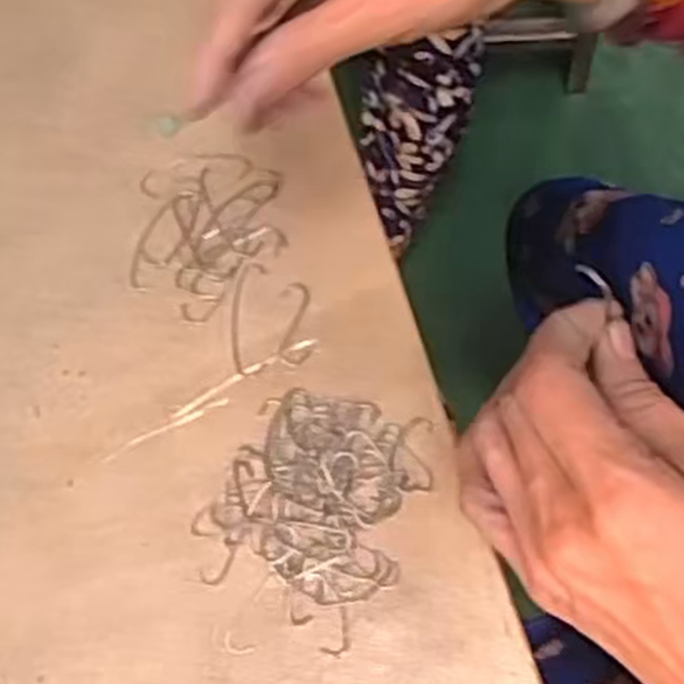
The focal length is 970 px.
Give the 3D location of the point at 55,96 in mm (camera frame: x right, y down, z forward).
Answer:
(-141, -121, 473)

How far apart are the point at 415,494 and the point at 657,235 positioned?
1.063 feet

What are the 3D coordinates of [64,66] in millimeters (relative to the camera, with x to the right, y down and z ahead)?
(-138, -137, 478)

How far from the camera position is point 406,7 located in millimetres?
298

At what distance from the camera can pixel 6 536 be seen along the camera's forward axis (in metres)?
0.408

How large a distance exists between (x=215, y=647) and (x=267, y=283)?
154 mm

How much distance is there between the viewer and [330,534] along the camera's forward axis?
39.7cm

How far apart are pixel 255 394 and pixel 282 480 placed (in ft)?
0.129

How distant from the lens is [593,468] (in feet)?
0.820

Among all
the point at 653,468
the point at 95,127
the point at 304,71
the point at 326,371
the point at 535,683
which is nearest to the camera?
the point at 653,468

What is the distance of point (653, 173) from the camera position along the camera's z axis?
132.3 centimetres

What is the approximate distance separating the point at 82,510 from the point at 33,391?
0.057 m

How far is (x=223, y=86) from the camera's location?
0.306m

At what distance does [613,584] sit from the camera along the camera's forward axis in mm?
255

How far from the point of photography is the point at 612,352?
0.928ft

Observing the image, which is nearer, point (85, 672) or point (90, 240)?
point (85, 672)

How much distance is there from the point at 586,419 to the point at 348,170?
22.0 cm

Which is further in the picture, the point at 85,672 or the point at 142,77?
the point at 142,77

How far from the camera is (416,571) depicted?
394mm

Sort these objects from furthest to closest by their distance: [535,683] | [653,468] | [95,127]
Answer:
1. [95,127]
2. [535,683]
3. [653,468]

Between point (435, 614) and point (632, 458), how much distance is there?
0.538ft

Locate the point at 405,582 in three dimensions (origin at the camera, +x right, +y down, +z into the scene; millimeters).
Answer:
(25, 95, 392)
